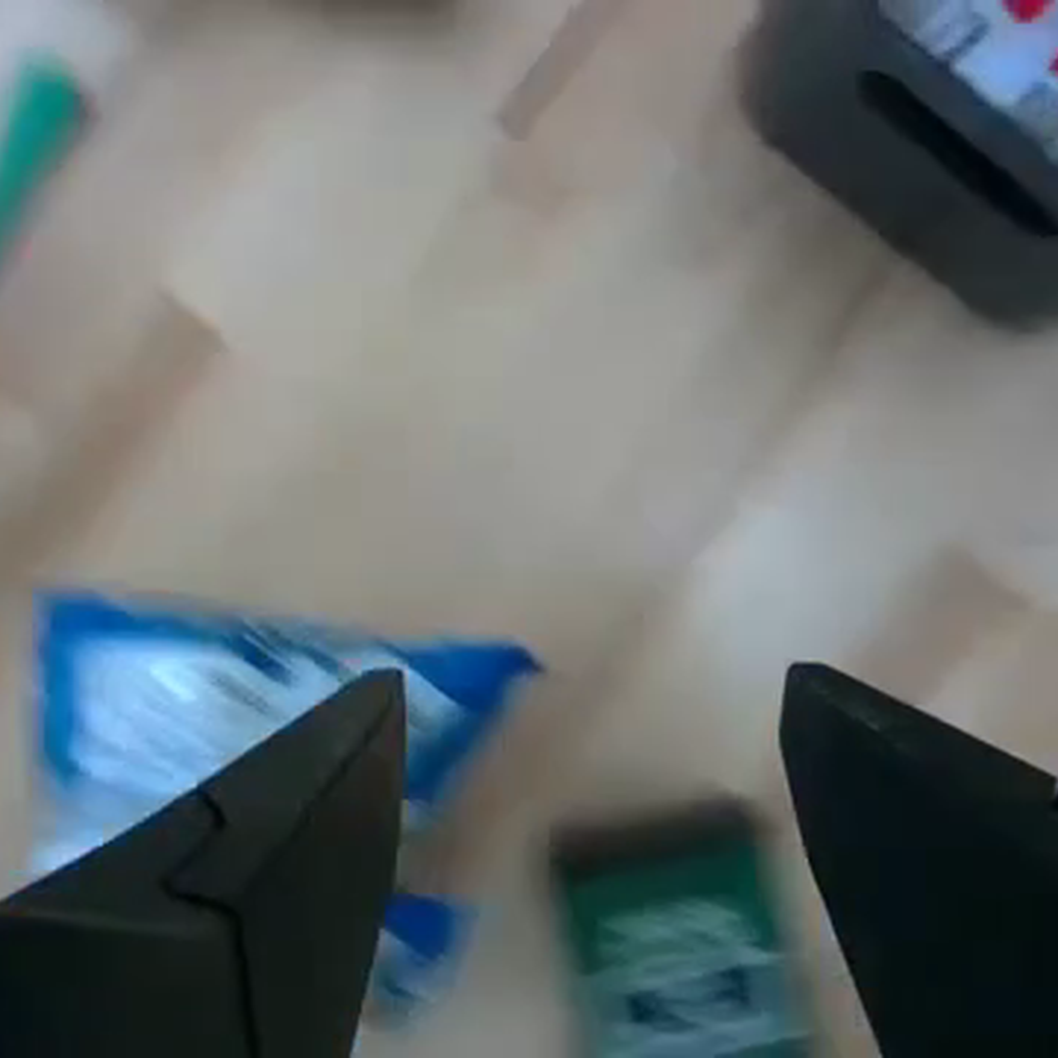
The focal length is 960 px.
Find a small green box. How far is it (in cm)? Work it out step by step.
Pixel: (665, 927)
Endpoints: (571, 959), (782, 923)
Span in pixels = √((782 − 571)² + (959 − 923)²) = 214 px
True span ≈ 5.4 cm
Depth = focal length × true span / span in pixels = 960 × 5.4 / 214 = 24.2 cm
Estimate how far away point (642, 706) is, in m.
0.272
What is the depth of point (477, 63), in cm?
27.6
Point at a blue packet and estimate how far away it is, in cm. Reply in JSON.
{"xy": [224, 700], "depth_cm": 23.1}
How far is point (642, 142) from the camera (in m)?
0.276
